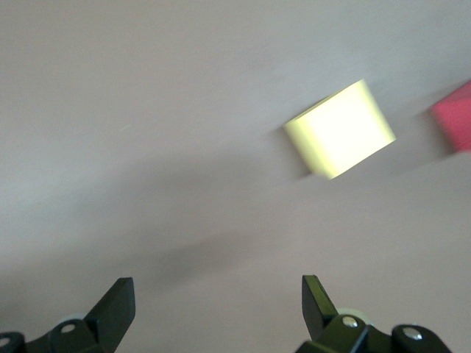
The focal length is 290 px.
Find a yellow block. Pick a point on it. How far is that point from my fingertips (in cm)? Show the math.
Where the fingertips would meet: at (218, 281), depth ≈ 16.4 cm
Yellow block: at (346, 128), depth ≈ 24.7 cm
Forward = object depth − fingertip depth = 24.7 − 16.4 = 8.3 cm
Right of the fingertips ≈ 10.6 cm
Down from the fingertips ≈ -10.3 cm
Distance = √(forward² + right² + down²) = √(8.3² + 10.6² + (-10.3)²) = 17.0 cm
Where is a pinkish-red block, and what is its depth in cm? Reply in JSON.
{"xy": [452, 112], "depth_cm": 28.7}
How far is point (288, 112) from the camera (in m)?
0.305
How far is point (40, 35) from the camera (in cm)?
29.4
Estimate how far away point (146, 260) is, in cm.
32.5
